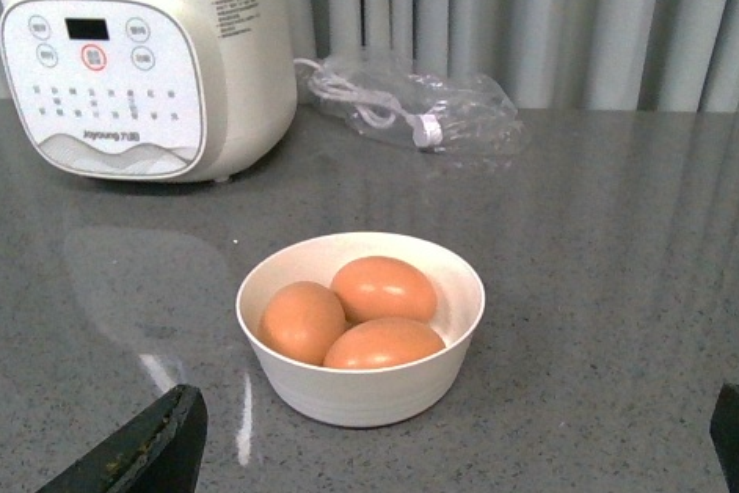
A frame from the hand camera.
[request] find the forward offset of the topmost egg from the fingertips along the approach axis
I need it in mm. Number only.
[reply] 196
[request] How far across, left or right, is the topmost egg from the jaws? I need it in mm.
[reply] left 19
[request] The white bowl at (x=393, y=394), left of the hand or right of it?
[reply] left
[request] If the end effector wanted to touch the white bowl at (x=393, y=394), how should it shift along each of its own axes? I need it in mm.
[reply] left 10 / down 115 / forward 129
